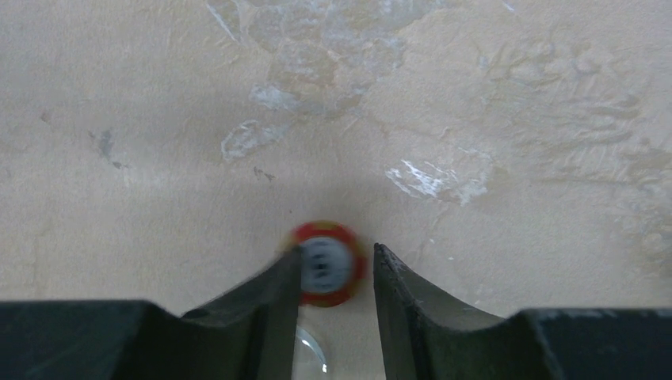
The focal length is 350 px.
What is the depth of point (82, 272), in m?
0.158
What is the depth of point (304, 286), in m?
0.154
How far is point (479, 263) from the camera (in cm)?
15.8
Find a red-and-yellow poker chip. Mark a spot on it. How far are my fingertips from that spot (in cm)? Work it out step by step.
Where the fingertips would meet: at (337, 255), depth ≈ 14.8 cm
Red-and-yellow poker chip: at (334, 257), depth ≈ 15.3 cm
Forward = object depth − fingertip depth = 15.3 − 14.8 = 0.5 cm
Right of the fingertips ≈ -0.1 cm
Down from the fingertips ≈ 0.2 cm
Straight-line distance = √(forward² + right² + down²) = √(0.5² + (-0.1)² + 0.2²) = 0.5 cm
